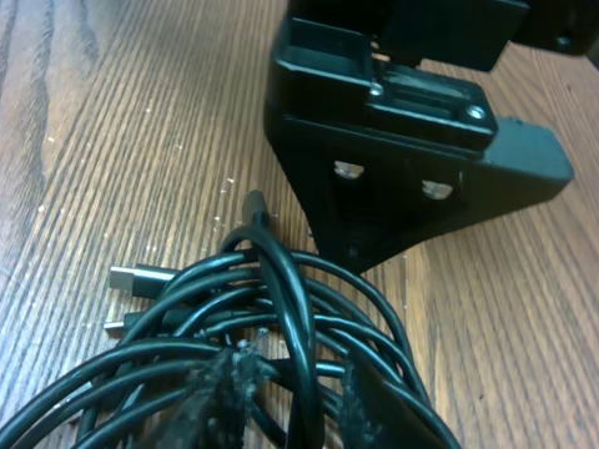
Question: Can you tell if the spot at pixel (592, 267) is more than 40 cm away from the camera?
Answer: No

Question: Can you tell if the spot at pixel (177, 260) is more than 30 cm away from the camera?
Answer: No

Question: Can you tell if the spot at pixel (55, 23) is more than 30 cm away from the camera?
Answer: No

